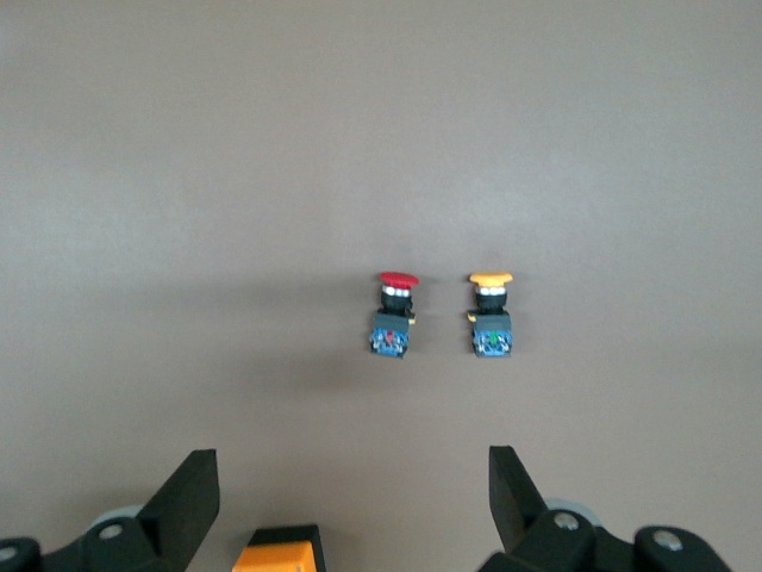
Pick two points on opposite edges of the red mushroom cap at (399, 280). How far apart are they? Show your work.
Actual size ≈ 3.6 cm
Opposite edges: (379, 276), (417, 284)
Apparent size = √((417 - 379)² + (284 - 276)²) = 39 px
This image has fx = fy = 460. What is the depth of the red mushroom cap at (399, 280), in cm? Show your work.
Distance from the camera = focal length × actual size / apparent size = 460 × 3.6 / 39 = 42.5 cm
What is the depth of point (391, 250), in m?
0.455
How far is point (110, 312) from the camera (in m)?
0.489
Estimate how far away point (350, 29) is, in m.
0.436
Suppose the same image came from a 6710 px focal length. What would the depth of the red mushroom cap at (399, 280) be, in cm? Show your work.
Distance from the camera = focal length × actual size / apparent size = 6710 × 3.6 / 39 = 619.4 cm
